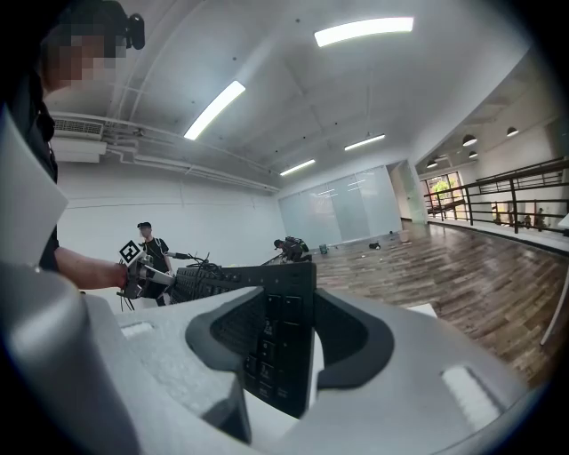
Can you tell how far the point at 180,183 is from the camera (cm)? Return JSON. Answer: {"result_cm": 234.6}
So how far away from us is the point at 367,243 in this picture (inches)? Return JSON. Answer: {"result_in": 140.8}
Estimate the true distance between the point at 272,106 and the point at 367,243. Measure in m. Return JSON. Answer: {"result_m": 4.163}
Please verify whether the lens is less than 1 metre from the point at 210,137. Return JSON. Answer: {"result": false}
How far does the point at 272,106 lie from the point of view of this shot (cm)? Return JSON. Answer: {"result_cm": 220.7}
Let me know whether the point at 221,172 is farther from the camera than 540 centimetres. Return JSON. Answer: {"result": false}
